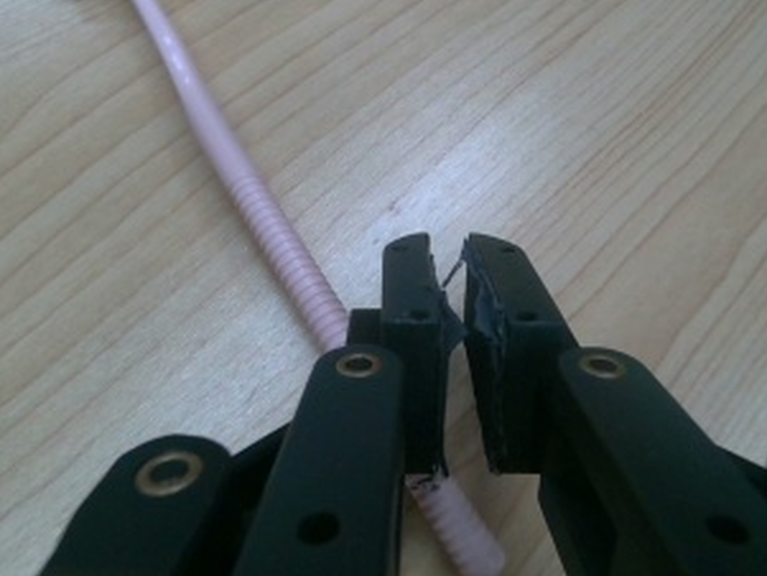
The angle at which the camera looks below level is 69°.
